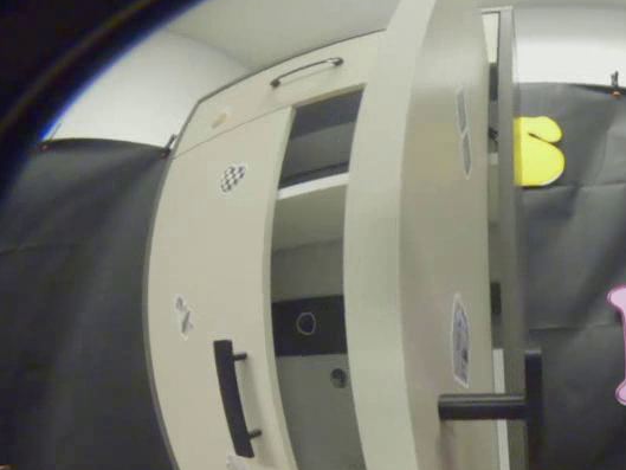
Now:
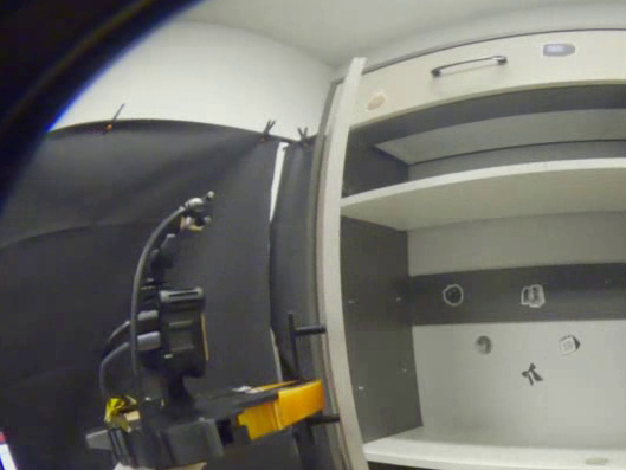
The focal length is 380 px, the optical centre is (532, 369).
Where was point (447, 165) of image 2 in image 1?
[306, 180]
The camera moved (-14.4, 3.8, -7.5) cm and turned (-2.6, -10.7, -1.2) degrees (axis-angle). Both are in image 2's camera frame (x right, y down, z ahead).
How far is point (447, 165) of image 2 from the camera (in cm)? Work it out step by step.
Same point in image 1: (306, 180)
Lens distortion: too large to triangulate
Depth ≈ 69.7 cm
